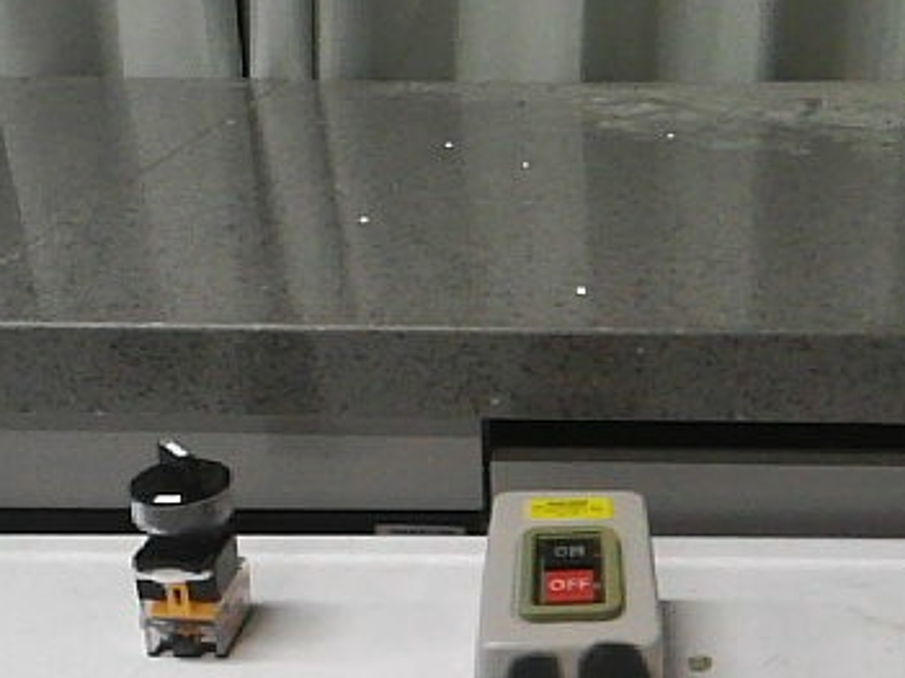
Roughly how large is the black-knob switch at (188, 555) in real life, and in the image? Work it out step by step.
True size: about 7.4 cm
Endpoints: (177, 443), (199, 653)
Size in the image = sqrt((199 - 177)^2 + (653 - 443)^2) = 211 px
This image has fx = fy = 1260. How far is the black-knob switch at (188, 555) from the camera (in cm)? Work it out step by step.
Depth = focal length * true size / size in the image = 1260 * 7.4 / 211 = 44.2 cm
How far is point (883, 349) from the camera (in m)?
0.474
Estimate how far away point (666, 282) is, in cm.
52.8
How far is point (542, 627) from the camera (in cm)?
38.1
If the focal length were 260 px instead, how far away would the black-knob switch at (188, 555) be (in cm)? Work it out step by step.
Depth = focal length * true size / size in the image = 260 * 7.4 / 211 = 9.1 cm
